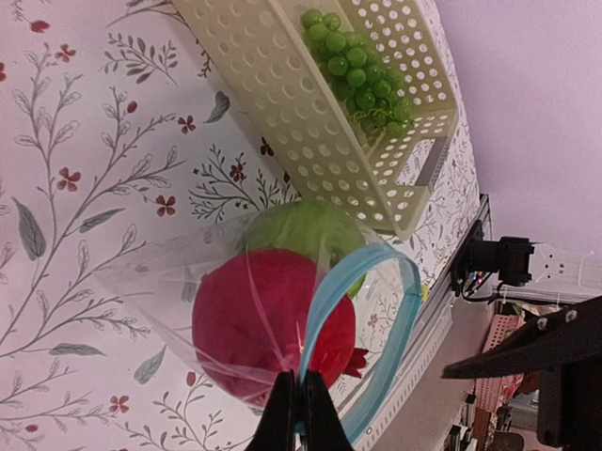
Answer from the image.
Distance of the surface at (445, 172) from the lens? Approx. 492 millimetres.
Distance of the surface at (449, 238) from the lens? Approx. 506 millimetres.
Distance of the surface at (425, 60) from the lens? Approx. 296 millimetres.
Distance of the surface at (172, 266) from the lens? Approx. 190 millimetres.
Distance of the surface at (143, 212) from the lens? Approx. 176 millimetres.
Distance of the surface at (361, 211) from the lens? Approx. 227 millimetres.
